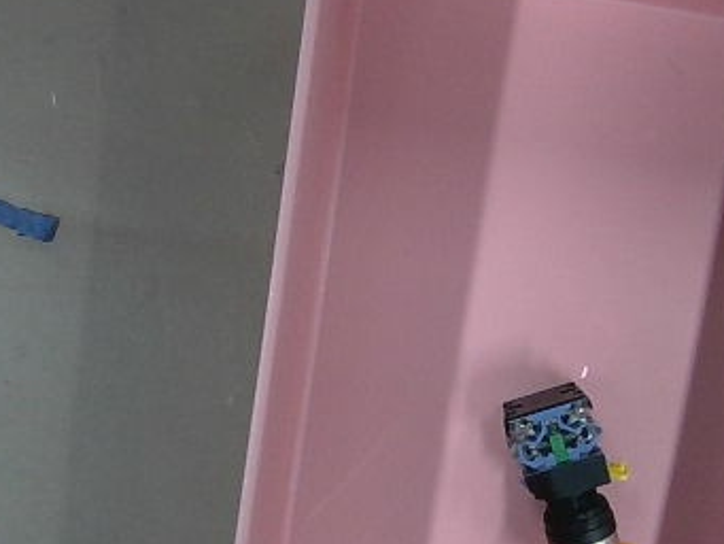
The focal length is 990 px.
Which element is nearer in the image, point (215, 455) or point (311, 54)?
point (311, 54)

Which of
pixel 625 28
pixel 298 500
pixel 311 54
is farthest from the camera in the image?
pixel 298 500

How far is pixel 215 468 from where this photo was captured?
1.374 feet

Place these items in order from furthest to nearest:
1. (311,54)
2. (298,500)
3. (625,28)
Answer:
(298,500) → (625,28) → (311,54)

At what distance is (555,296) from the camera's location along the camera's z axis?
1.321 ft

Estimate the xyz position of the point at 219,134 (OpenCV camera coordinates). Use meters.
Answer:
(-0.056, -0.054, 0.403)

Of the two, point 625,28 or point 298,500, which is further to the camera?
point 298,500

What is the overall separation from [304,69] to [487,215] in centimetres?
12.8

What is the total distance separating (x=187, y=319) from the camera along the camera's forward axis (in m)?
0.412

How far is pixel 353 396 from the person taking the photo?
1.346 ft

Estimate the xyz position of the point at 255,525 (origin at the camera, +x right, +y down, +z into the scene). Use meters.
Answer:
(-0.035, 0.085, 0.330)

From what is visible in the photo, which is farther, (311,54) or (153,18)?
(153,18)

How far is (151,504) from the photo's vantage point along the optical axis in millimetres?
422

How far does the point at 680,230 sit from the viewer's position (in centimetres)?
39.8

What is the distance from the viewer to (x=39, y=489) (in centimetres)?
42.4

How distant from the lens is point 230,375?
0.414 metres

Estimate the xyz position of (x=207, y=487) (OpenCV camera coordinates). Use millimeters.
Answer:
(-65, 91, 420)

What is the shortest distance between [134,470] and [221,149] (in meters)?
0.139

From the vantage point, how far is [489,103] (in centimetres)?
39.5

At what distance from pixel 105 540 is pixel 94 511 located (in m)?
0.014

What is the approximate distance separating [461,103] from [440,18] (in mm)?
34

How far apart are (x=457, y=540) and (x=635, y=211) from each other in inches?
6.23

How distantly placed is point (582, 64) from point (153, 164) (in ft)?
0.578
